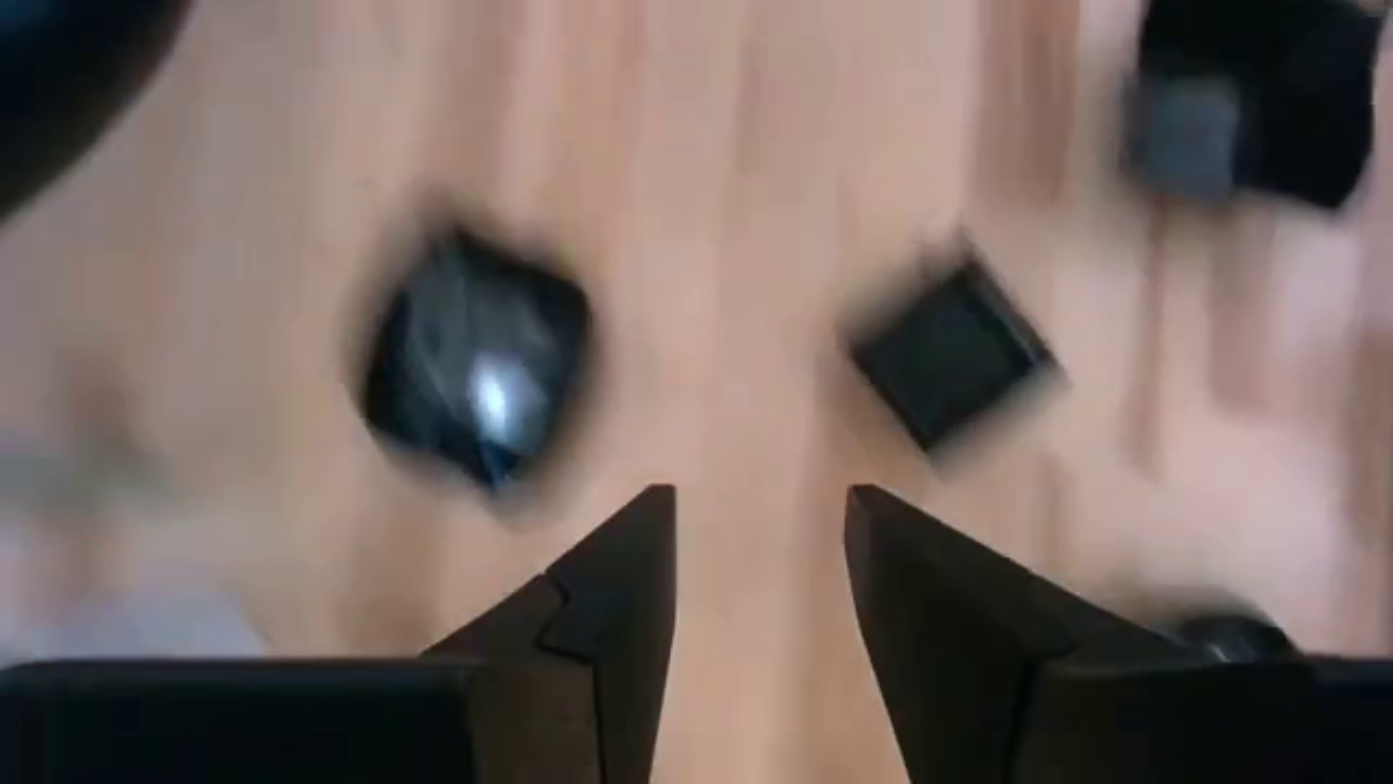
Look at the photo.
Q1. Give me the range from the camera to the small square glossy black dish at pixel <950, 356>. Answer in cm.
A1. around 26.5 cm

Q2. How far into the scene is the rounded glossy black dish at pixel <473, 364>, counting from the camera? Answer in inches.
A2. around 9.8 in

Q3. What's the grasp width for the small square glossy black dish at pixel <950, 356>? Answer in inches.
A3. around 2.4 in

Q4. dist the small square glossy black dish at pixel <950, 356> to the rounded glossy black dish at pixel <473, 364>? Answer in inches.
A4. around 6.9 in

